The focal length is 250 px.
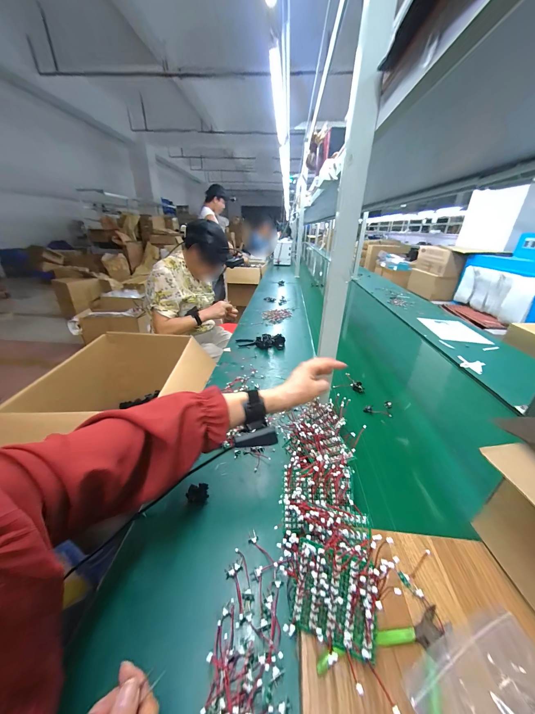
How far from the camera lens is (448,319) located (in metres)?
1.414

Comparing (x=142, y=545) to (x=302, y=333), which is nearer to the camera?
(x=142, y=545)

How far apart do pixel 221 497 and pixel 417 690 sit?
30.6cm

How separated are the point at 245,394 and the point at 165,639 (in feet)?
0.971

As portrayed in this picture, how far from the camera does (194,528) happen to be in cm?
39.2

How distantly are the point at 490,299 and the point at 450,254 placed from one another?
0.532 metres

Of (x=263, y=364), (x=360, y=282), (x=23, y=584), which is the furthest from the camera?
(x=360, y=282)

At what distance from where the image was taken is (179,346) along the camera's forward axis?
1072 millimetres

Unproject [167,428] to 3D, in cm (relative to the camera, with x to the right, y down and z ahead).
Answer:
(-13.0, 9.2, 32.3)

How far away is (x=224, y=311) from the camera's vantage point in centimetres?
121.1

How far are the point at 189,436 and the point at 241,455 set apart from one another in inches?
8.27

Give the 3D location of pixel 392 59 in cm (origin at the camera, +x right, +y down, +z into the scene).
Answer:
(15.5, -36.9, 31.1)

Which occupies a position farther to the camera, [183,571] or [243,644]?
[183,571]

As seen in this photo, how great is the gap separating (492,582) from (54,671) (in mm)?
460

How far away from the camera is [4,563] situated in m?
0.160

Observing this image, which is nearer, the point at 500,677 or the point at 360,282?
the point at 500,677

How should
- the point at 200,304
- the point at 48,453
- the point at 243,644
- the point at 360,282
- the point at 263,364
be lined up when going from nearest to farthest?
the point at 48,453
the point at 243,644
the point at 263,364
the point at 200,304
the point at 360,282

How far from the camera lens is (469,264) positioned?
1.901m

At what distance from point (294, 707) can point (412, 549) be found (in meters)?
0.216

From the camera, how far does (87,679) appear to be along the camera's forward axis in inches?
10.01

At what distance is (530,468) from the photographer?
0.889 feet

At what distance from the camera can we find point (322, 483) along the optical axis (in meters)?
0.384

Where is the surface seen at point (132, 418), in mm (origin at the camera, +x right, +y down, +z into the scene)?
(-171, 78, 318)
